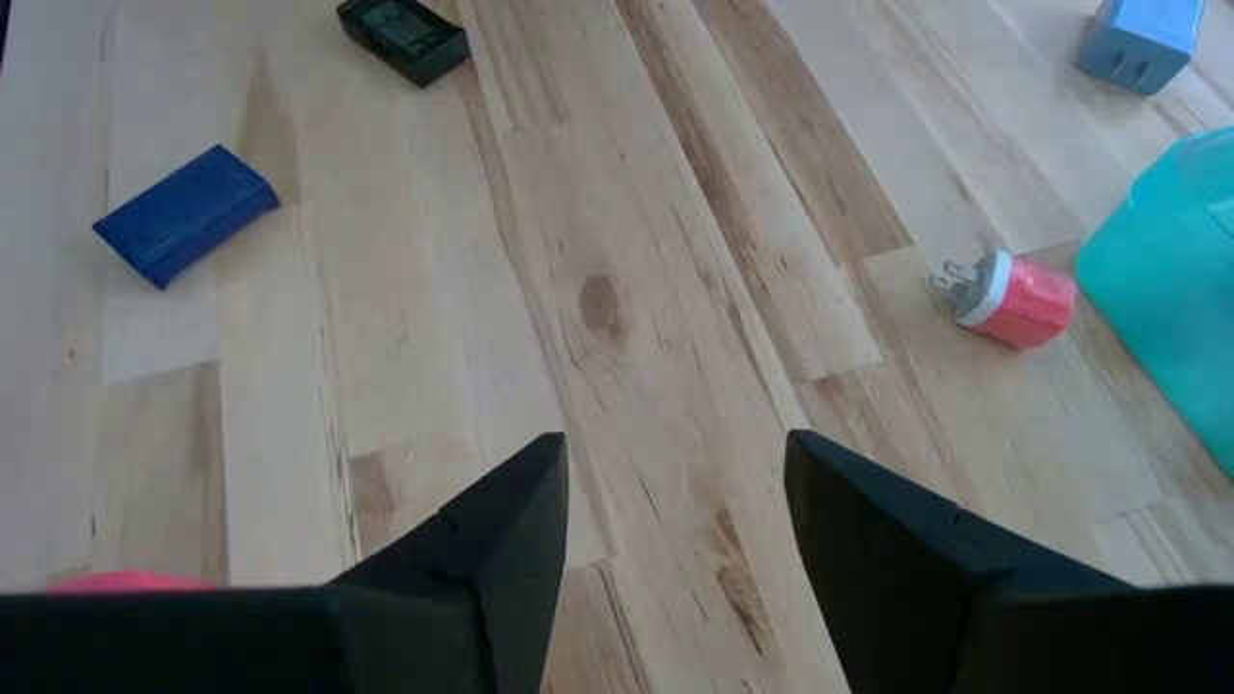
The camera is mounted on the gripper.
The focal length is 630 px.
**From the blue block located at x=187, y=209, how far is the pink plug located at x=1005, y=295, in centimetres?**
34.3 cm.

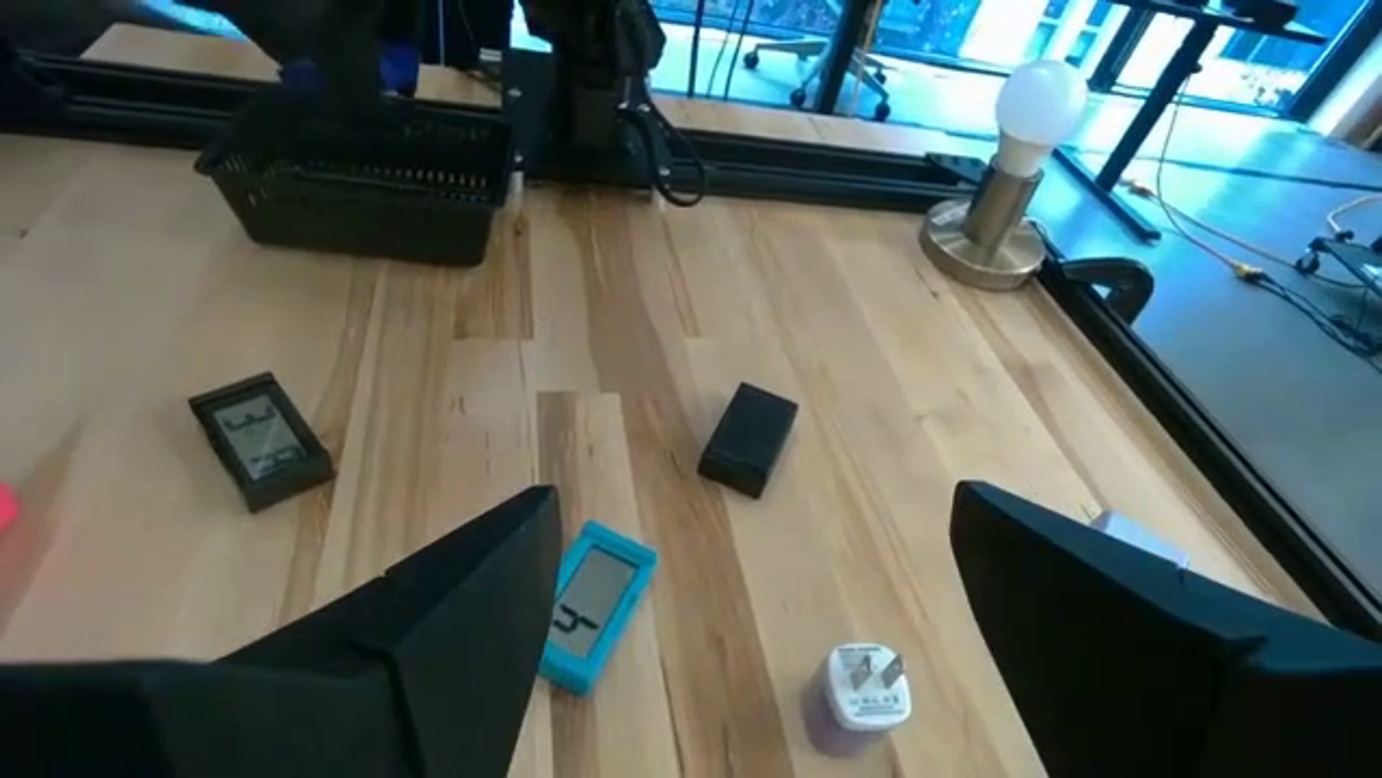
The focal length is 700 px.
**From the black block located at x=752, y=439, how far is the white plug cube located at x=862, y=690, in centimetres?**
13.8 cm.

